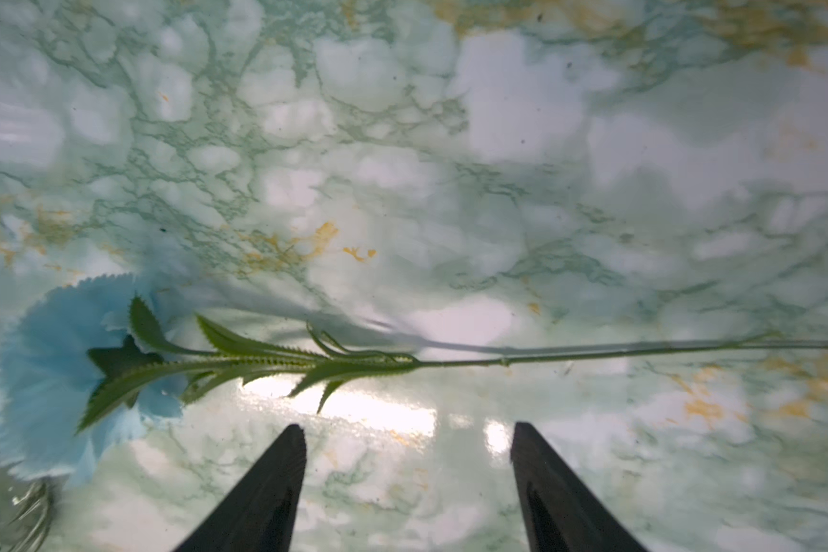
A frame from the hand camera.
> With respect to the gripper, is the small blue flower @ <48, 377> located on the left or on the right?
Left
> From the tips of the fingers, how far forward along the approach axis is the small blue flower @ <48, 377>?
2.1 cm
